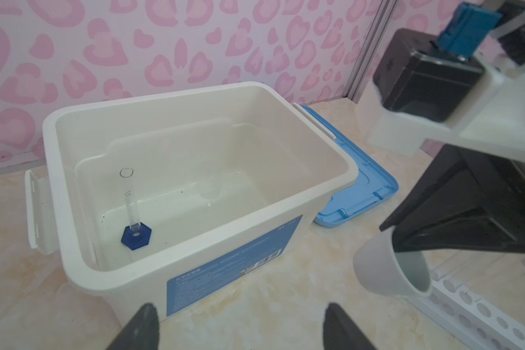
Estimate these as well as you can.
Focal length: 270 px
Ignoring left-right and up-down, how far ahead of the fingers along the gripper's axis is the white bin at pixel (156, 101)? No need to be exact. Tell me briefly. About 31 cm, forward only.
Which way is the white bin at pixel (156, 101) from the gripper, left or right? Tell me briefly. Easy: left.
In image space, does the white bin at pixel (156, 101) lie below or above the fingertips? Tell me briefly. In the picture, the white bin at pixel (156, 101) is above the fingertips.
